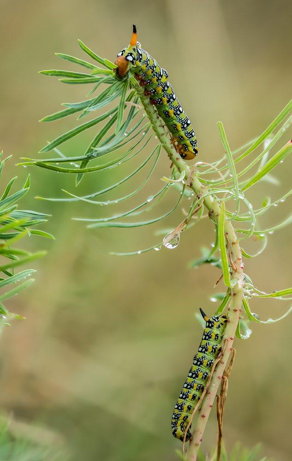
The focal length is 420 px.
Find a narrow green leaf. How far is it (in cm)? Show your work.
Position in the image: (107, 188)
Edges: (36, 197), (156, 146)
Apparent size = sqrt((156 - 36)^2 + (197 - 146)^2) = 130 px
Actual size ≈ 5.1 cm
Depth = focal length * actual size / apparent size = 420 * 5.1 / 130 = 16.5 cm
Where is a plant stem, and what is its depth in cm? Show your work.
Position in the image: (236, 260)
Edges: (139, 86), (194, 459)
Apparent size = sqrt((194 - 139)^2 + (459 - 86)^2) = 377 px
Actual size ≈ 14.2 cm
Depth = focal length * actual size / apparent size = 420 * 14.2 / 377 = 15.8 cm
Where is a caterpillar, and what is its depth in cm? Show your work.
Position in the image: (159, 94)
Edges: (133, 24), (196, 154)
Apparent size = sqrt((196 - 133)^2 + (154 - 24)^2) = 144 px
Actual size ≈ 5.6 cm
Depth = focal length * actual size / apparent size = 420 * 5.6 / 144 = 16.3 cm
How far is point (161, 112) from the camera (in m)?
0.168
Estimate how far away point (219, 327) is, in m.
0.160
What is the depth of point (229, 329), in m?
0.154
